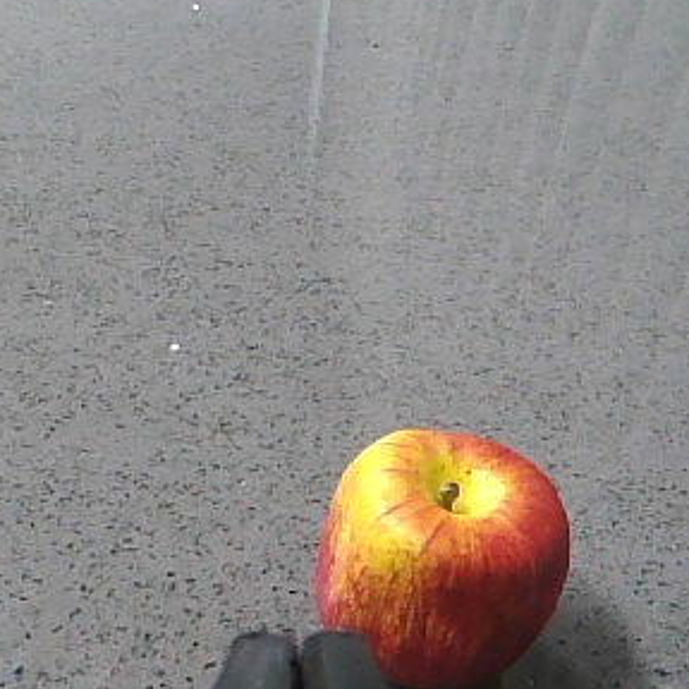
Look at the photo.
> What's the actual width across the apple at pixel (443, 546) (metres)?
0.068 m
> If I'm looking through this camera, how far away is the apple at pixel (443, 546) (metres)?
0.311 m
